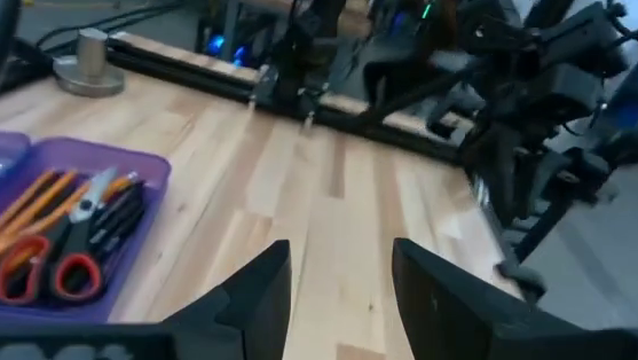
> Depth-wise, the spot at (x=328, y=226) or the spot at (x=75, y=237): which comes first?
The spot at (x=75, y=237).
> Report the depth value at the spot at (x=203, y=128). Report lengths in m. A rough figure will do.
0.58 meters.
> depth of the spot at (x=542, y=2)
Report lengths in m. A rough figure will do.
0.56 meters.
